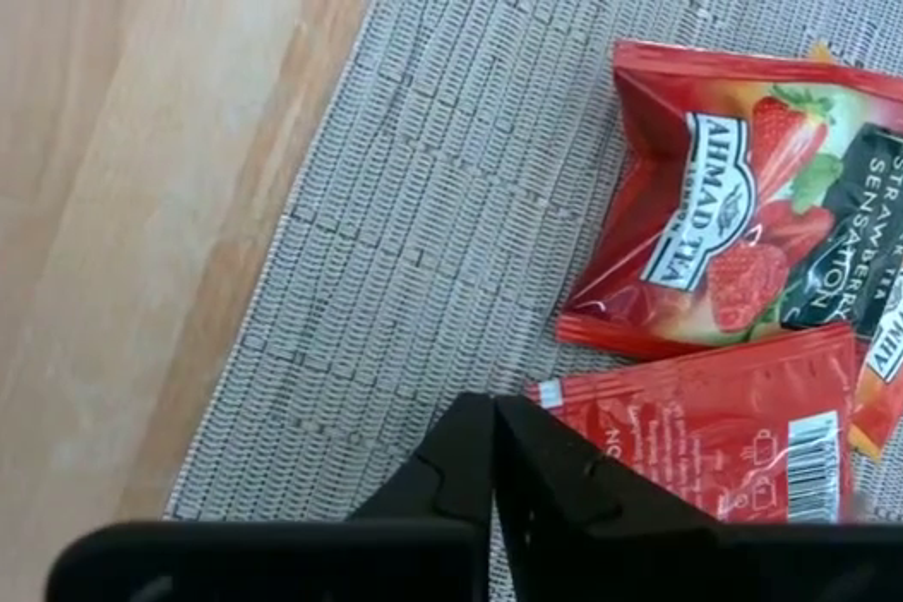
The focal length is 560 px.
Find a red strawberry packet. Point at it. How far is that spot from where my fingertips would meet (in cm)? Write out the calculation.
Where the fingertips would meet: pixel (488, 408), depth: about 10.9 cm
Red strawberry packet: pixel (741, 206), depth: about 10.3 cm
Forward = object depth - fingertip depth = 10.3 - 10.9 = -0.6 cm
Right of the fingertips: about 4.6 cm
Down from the fingertips: about -3.8 cm
Straight-line distance = sqrt(forward^2 + right^2 + down^2) = sqrt((-0.6)^2 + 4.6^2 + (-3.8)^2) = 6.0 cm
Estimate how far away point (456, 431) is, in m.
0.083
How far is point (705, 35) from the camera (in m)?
0.121
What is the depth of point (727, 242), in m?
0.104
